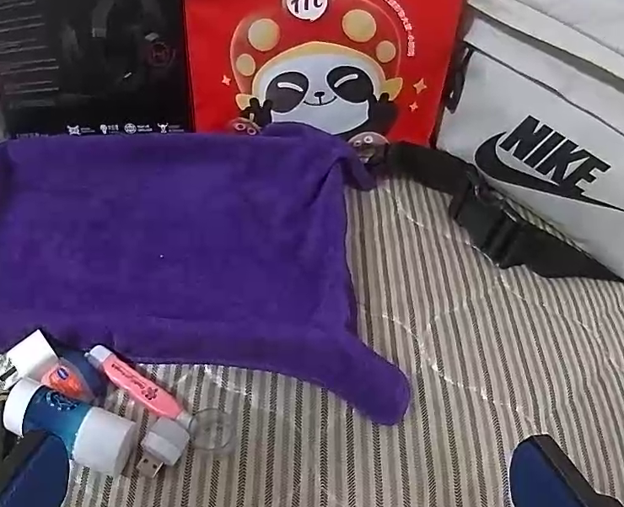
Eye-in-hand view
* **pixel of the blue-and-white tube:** (74, 418)
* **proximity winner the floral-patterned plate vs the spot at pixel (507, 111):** Not visible
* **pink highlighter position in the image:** (137, 380)
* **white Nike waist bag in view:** True
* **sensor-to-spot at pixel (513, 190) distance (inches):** 17
